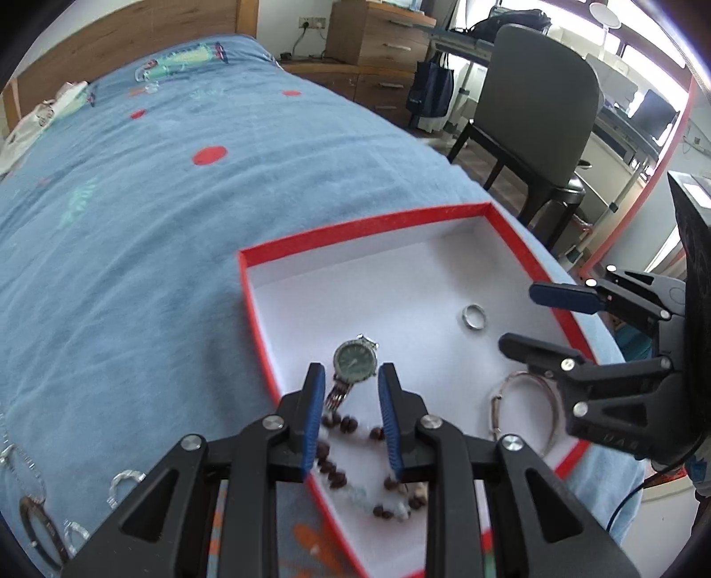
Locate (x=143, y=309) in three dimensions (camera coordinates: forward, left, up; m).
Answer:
(0.150, 0.146, -0.007)

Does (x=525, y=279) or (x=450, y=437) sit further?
(x=525, y=279)

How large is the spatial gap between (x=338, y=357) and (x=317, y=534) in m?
0.10

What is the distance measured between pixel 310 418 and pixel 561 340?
0.20 m

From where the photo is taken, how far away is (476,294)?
7.85 inches

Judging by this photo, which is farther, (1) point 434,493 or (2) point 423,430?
(2) point 423,430

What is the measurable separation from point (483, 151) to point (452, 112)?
0.36m

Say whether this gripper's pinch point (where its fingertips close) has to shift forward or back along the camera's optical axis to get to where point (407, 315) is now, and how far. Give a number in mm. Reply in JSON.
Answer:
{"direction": "forward", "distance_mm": 51}

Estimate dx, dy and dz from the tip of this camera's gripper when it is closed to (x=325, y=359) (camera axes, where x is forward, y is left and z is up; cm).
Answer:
(2.7, 1.5, 0.0)

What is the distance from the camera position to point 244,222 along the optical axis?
8.01 inches

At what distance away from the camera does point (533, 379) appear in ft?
0.55

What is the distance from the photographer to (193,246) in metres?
0.18

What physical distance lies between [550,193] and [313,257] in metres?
0.83

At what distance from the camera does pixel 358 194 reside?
0.783 ft

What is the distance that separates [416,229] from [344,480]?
17.5 cm

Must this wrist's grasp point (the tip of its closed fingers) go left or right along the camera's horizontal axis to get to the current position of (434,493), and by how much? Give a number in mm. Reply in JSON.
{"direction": "right", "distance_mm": 20}

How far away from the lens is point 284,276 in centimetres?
17.6

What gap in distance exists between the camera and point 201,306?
0.527 ft

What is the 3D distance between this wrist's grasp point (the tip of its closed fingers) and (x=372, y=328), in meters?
0.05

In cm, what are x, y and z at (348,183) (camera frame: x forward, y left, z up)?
(24.6, 0.4, 11.1)

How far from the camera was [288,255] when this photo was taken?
0.16 metres

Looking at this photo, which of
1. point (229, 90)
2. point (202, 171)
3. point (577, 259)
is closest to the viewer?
point (202, 171)

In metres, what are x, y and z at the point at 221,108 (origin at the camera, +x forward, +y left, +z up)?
(0.358, 0.234, 0.341)

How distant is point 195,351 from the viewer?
144 millimetres

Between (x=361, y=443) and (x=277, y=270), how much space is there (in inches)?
4.54

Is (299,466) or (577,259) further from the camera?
(577,259)

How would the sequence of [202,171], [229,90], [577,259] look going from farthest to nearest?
1. [577,259]
2. [229,90]
3. [202,171]
